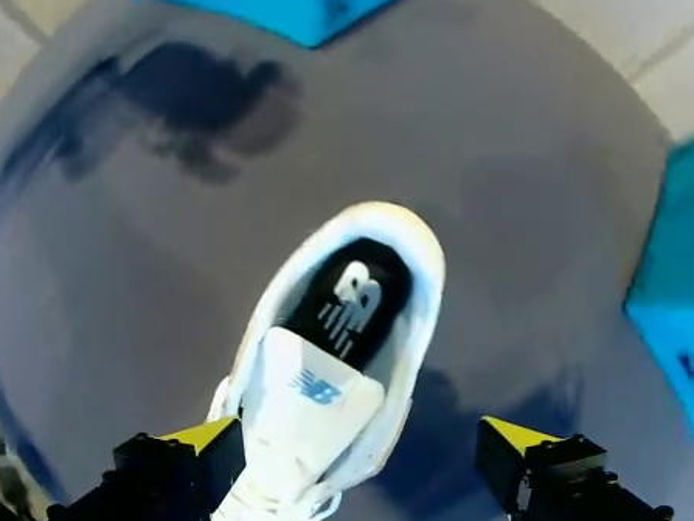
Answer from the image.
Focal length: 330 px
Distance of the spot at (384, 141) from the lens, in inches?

About 10.5 in

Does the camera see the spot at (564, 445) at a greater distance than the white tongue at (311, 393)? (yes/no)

No

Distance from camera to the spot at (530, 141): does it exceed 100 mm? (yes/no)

Yes

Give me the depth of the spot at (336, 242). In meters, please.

About 0.162 m

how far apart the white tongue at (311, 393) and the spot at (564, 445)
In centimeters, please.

About 11.4 cm

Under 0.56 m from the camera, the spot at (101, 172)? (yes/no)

Yes

